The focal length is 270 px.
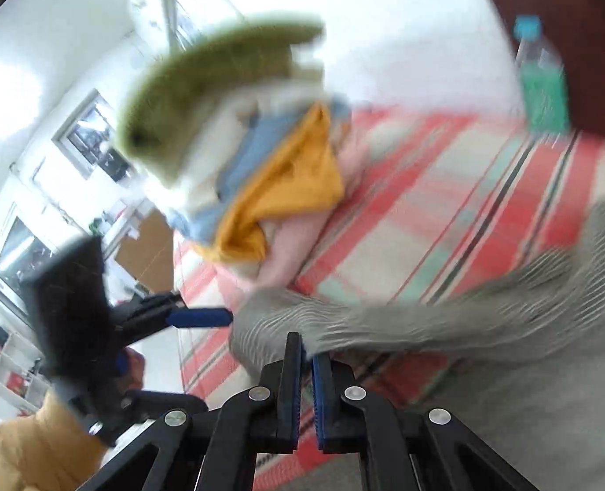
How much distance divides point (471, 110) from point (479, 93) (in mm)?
34

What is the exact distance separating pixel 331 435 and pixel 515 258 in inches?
7.03

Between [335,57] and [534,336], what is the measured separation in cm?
61.0

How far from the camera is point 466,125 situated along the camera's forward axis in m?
0.295

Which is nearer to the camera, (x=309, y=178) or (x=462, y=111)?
(x=309, y=178)

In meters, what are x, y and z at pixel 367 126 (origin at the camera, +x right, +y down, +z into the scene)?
(0.115, -0.215, 0.448)

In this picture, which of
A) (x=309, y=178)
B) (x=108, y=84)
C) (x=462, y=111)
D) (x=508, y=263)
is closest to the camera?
(x=508, y=263)

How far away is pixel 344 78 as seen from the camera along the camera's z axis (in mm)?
531

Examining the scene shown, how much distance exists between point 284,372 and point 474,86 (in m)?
0.450

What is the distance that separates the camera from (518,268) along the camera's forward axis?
0.144m

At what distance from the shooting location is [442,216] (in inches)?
8.71

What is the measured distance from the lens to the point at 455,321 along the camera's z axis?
137 millimetres

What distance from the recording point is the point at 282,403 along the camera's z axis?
0.076m

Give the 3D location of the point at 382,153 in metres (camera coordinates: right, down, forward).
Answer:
(0.110, -0.129, 0.352)

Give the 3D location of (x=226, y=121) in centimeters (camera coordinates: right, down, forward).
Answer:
(-6.9, -11.4, 22.3)

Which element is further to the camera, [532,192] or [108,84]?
[108,84]

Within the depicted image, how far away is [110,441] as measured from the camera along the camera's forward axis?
110mm

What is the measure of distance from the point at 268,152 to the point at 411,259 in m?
0.154

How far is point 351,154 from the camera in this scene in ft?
0.955

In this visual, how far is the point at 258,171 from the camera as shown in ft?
0.761

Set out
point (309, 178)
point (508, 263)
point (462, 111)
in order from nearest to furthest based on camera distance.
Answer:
point (508, 263) < point (309, 178) < point (462, 111)

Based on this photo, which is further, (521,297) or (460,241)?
(460,241)

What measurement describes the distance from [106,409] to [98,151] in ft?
8.591
